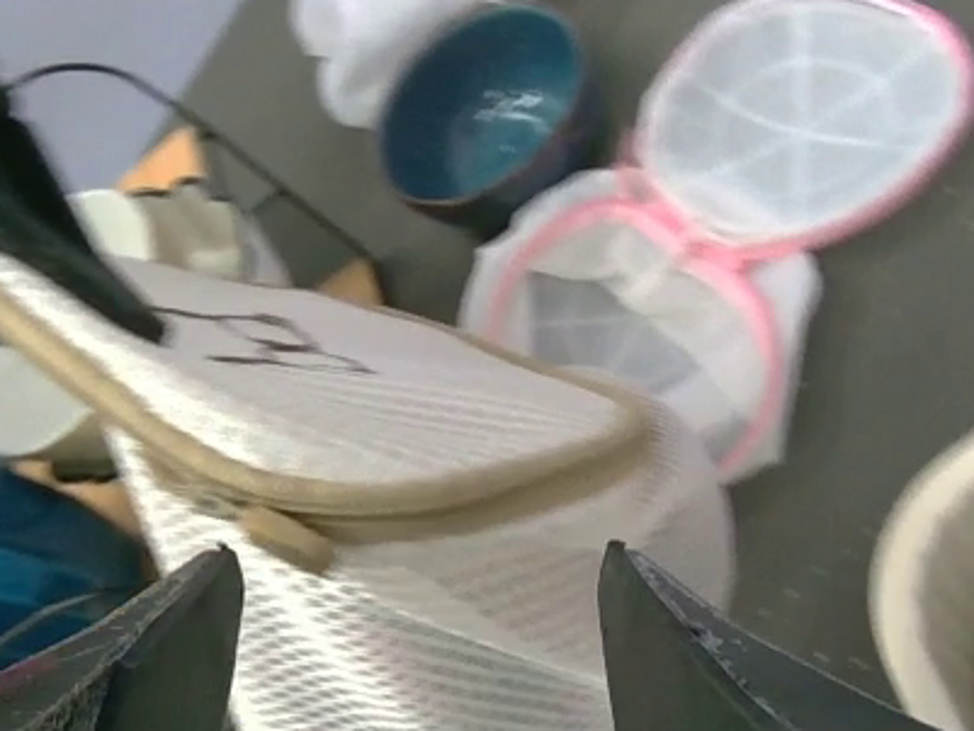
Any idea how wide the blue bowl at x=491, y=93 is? 134 millimetres.
